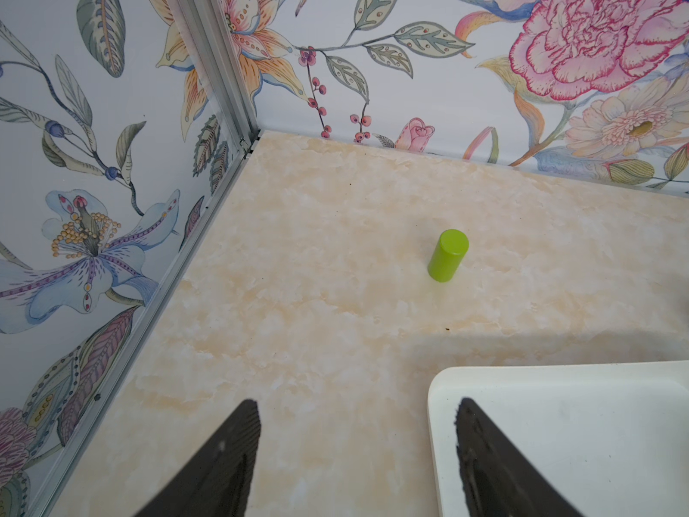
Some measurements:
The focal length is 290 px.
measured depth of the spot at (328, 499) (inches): 9
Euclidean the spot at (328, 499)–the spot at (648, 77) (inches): 20
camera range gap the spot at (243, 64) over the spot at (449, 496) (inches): 7
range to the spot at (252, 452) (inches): 4
